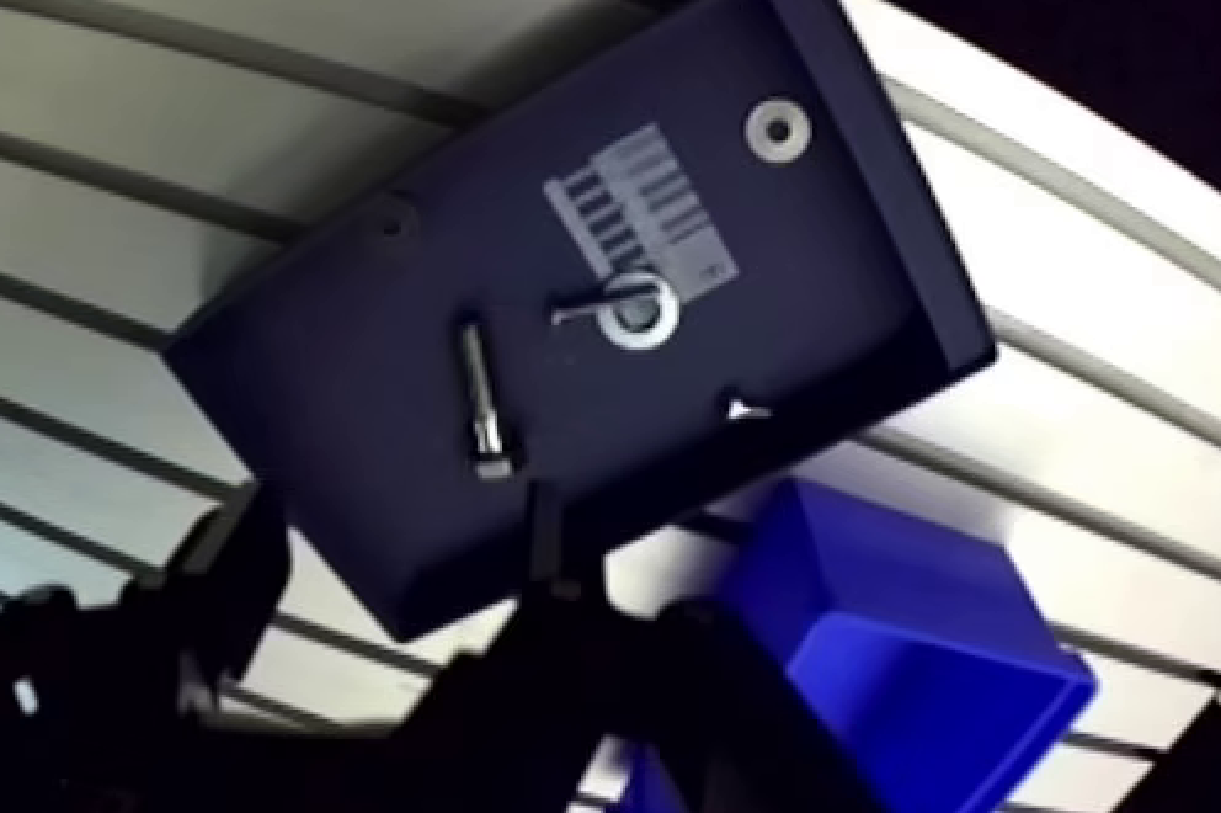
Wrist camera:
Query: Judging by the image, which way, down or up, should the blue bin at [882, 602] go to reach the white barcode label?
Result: up
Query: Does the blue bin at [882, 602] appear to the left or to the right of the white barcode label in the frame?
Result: right
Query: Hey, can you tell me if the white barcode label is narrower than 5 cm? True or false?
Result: true
